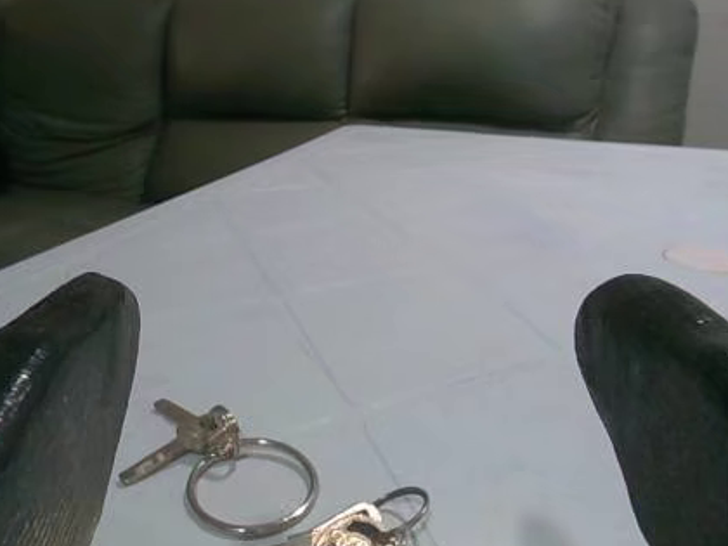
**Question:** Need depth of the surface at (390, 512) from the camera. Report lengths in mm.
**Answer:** 217

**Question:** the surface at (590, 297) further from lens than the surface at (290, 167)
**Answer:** No.

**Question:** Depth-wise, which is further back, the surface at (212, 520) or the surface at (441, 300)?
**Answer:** surface at (441, 300)

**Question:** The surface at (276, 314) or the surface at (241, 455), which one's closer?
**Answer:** surface at (241, 455)

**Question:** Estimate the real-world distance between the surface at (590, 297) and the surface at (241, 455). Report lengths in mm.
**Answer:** 166

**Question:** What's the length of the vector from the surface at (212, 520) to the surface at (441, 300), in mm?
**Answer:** 197

